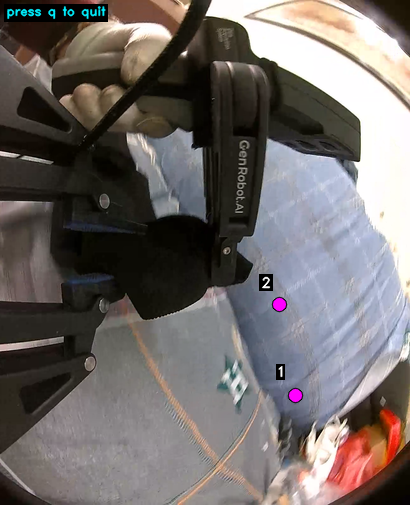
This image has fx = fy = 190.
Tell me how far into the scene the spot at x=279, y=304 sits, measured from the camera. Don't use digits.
thirty-seven centimetres

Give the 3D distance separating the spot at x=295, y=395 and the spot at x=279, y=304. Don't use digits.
twenty-four centimetres

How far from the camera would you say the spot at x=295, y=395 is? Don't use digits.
thirty-one centimetres

